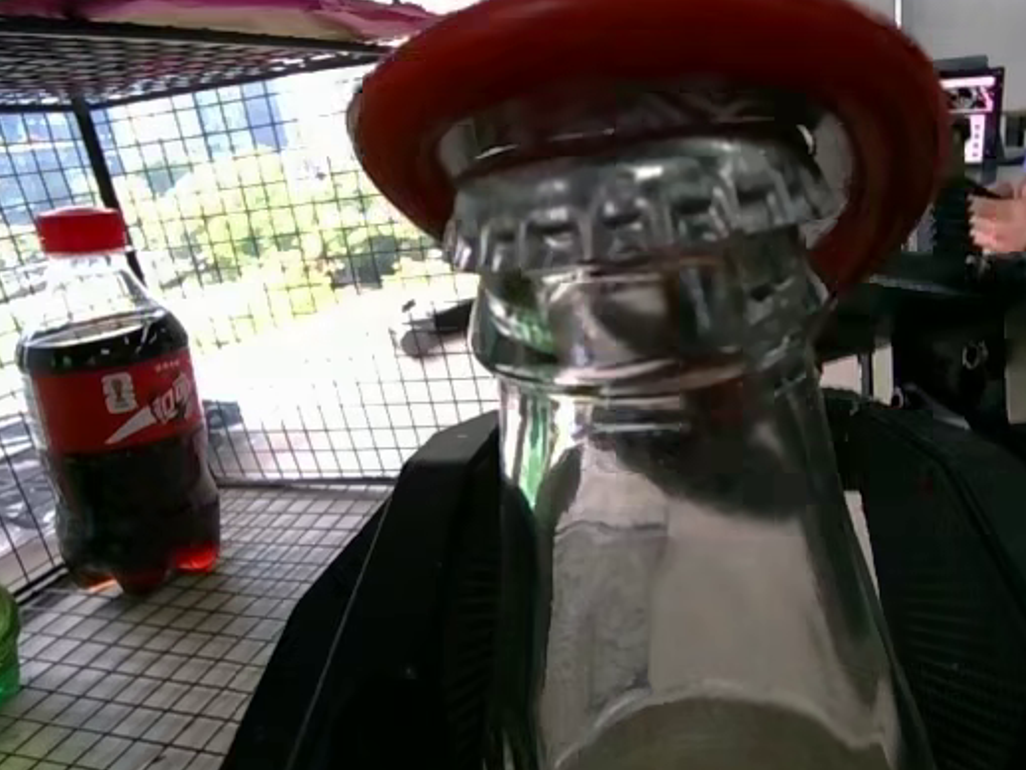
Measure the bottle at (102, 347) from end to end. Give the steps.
Physical size ~ 15.4 cm
Endpoints: (71, 209), (156, 587)
Apparent size = sqrt((156 - 71)**2 + (587 - 209)**2) = 387 px
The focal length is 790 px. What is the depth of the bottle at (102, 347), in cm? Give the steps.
Depth = focal length * physical size / apparent size = 790 * 15.4 / 387 = 31.4 cm
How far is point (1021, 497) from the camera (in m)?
0.07
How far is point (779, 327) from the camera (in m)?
0.08
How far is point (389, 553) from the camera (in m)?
0.07
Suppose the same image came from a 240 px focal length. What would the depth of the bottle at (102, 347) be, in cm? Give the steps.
Depth = focal length * physical size / apparent size = 240 * 15.4 / 387 = 9.6 cm
